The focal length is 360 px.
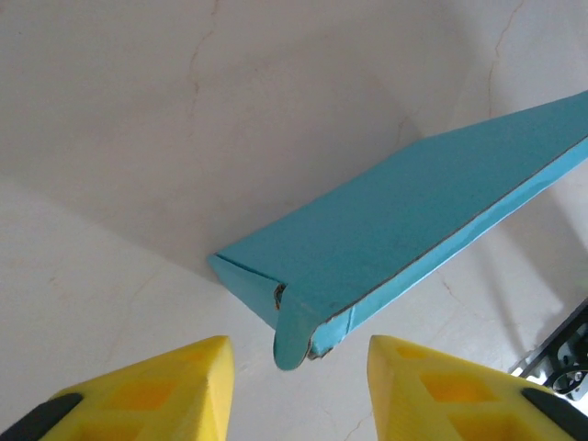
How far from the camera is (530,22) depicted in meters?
0.359

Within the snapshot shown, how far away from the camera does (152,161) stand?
0.737ft

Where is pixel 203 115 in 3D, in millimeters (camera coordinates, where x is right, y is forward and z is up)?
(-60, 236, 69)

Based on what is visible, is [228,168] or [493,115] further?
[493,115]

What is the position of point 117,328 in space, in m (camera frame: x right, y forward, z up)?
(-0.107, 0.217, -0.066)

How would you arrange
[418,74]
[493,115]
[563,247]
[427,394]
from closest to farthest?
[427,394] → [418,74] → [493,115] → [563,247]

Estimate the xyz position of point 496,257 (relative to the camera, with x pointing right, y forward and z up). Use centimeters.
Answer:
(19.2, 34.1, -3.6)

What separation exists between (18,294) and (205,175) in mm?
124

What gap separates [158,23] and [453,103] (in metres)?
0.247

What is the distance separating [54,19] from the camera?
204mm

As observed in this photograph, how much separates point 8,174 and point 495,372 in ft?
0.786

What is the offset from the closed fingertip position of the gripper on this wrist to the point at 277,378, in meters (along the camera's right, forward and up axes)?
(-0.014, 0.163, -0.078)

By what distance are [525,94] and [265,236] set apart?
1.022ft

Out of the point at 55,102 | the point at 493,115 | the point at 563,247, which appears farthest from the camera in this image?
the point at 563,247

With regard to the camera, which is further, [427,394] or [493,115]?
[493,115]

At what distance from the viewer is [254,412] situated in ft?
0.821

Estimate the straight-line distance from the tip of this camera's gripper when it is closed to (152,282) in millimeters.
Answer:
159

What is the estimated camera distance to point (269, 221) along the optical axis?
0.254m

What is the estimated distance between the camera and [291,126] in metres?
0.260

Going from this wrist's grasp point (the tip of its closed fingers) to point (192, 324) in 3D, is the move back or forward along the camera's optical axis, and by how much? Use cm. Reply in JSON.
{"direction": "forward", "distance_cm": 14.0}

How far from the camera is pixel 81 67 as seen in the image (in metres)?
0.209

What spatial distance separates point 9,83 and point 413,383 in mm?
244

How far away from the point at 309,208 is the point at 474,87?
0.207m

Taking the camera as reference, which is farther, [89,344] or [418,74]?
[418,74]

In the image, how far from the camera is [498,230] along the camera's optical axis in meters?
0.342

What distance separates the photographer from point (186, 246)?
0.233 m

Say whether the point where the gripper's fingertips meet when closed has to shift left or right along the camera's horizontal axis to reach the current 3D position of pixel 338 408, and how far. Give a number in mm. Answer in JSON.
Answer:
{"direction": "right", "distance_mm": 32}
